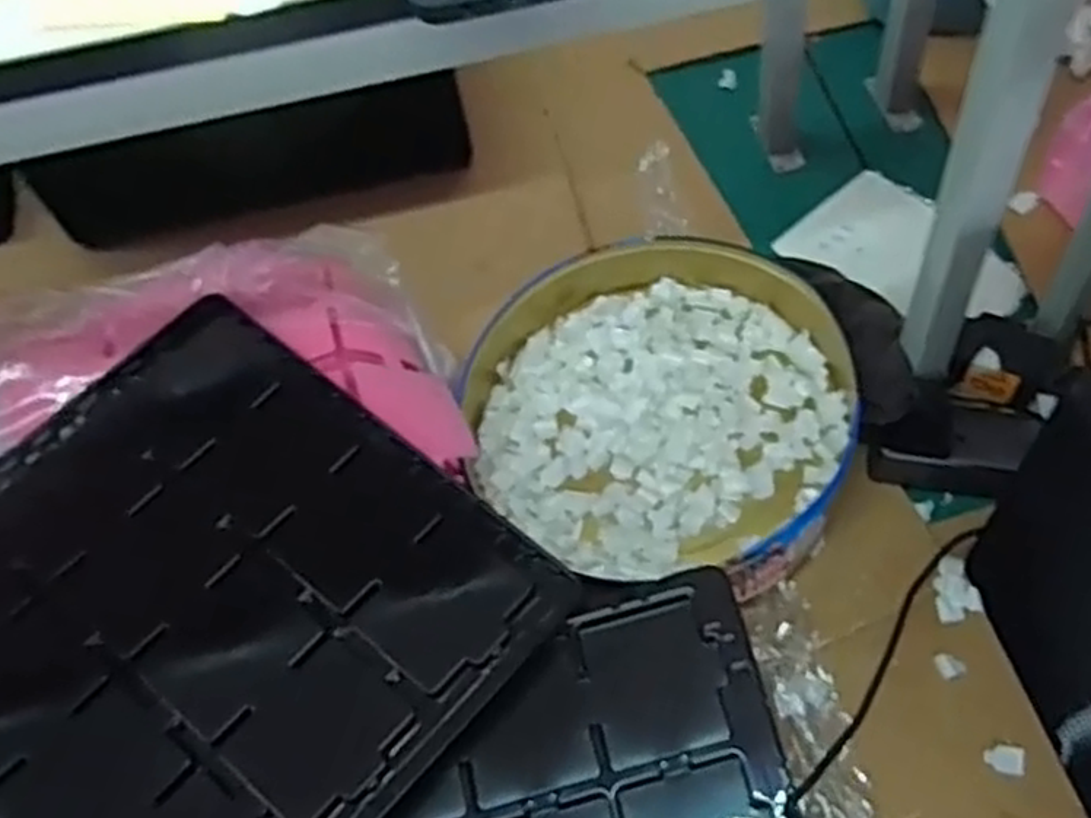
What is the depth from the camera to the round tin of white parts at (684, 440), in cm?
81.8
